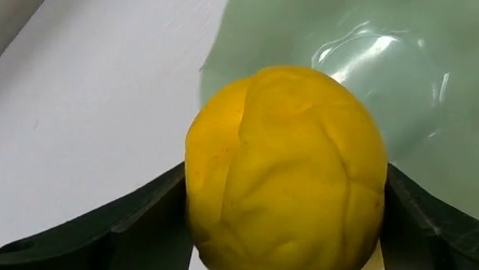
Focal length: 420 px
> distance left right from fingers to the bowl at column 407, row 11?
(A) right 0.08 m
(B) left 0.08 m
A
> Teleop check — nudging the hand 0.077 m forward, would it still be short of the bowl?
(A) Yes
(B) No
A
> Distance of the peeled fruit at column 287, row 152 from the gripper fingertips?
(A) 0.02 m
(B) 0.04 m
B
